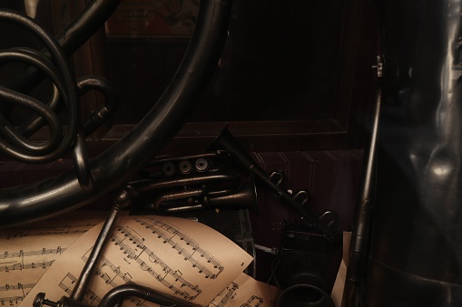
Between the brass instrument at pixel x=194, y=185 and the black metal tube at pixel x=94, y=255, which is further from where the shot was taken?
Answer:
brass instrument
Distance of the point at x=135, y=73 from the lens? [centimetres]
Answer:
104.8
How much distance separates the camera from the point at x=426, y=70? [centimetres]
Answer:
58.8
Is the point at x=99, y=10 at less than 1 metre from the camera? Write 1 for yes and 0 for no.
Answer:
1
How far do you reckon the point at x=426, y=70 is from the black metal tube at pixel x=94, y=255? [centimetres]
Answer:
49.2
